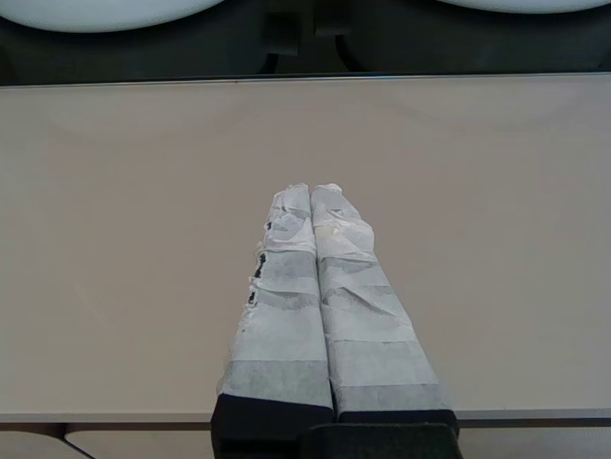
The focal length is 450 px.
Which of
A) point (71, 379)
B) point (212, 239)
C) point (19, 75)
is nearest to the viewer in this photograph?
point (71, 379)

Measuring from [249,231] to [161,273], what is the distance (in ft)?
0.188

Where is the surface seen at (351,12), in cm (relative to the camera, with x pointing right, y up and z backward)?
(4.4, 21.2, -44.9)

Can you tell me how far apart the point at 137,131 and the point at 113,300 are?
14.3 centimetres

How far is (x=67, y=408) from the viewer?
8.12 inches

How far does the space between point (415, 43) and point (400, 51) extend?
19 millimetres

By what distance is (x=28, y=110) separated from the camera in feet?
1.120

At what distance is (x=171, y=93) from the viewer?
360 millimetres

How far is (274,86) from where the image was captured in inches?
14.57

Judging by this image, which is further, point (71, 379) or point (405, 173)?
point (405, 173)

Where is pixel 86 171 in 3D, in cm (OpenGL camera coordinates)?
(-15.1, 4.0, -30.3)

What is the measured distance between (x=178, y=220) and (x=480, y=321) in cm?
18.2

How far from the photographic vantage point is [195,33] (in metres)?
0.418

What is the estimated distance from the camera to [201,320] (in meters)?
0.237

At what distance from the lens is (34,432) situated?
204 millimetres

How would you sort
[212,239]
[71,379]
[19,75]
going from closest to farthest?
[71,379], [212,239], [19,75]

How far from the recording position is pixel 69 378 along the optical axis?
0.705ft

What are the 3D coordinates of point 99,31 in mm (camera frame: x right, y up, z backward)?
(-190, 183, -405)

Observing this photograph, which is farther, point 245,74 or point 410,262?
point 245,74

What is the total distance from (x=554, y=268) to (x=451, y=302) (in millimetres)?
68

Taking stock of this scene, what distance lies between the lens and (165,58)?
39.2 cm

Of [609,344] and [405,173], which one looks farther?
[405,173]

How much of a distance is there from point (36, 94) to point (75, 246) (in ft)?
0.561
